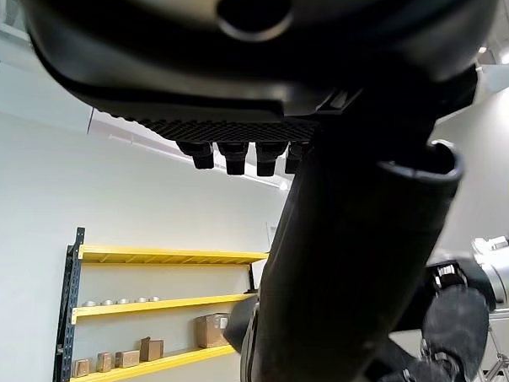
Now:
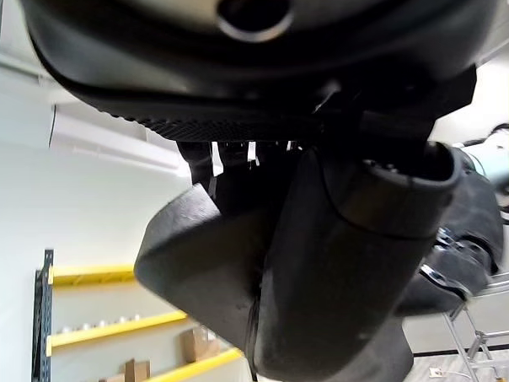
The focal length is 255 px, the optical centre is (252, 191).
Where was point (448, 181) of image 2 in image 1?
on the gripper
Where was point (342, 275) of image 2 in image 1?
on the gripper
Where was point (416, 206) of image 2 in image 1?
on the gripper
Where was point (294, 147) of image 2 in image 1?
on the gripper
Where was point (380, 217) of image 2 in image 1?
on the gripper
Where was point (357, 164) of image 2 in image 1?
on the gripper
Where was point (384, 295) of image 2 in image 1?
on the gripper
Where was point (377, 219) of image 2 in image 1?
on the gripper
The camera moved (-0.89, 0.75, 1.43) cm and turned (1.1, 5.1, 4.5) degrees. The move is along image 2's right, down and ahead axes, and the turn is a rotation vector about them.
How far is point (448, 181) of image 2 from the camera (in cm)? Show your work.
In image 1: it moves with the camera, so can't triangulate
Depth ≈ 6.0 cm
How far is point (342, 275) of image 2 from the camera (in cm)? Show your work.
In image 1: it moves with the camera, so can't triangulate
Depth ≈ 7.2 cm
